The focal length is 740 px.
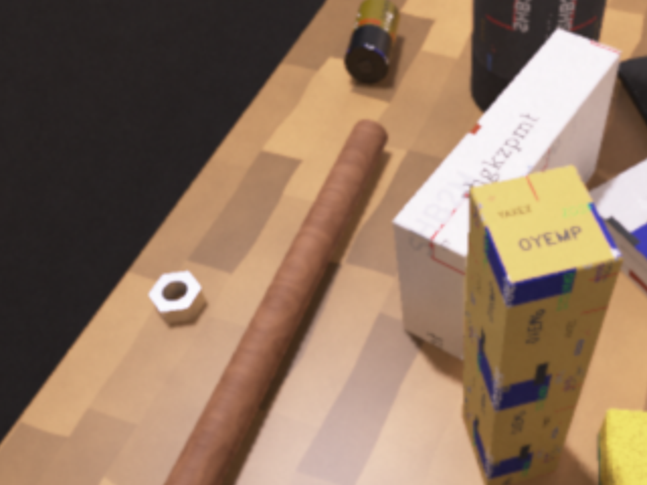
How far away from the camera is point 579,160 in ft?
1.427

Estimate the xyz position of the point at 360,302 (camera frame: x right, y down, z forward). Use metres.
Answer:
(0.022, 0.036, 0.443)

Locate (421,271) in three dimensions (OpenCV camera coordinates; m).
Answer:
(0.049, 0.015, 0.368)

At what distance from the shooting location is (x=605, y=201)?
42.9 cm

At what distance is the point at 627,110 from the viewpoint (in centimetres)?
51.5

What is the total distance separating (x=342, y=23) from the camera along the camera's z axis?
2.025 feet

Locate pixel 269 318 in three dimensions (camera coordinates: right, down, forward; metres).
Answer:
(-0.029, 0.042, 0.414)

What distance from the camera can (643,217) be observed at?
41.8cm

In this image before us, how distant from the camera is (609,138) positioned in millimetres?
500

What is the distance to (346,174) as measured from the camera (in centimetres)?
47.5

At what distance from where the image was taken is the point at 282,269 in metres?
0.437

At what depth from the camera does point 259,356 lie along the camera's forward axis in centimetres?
40.1
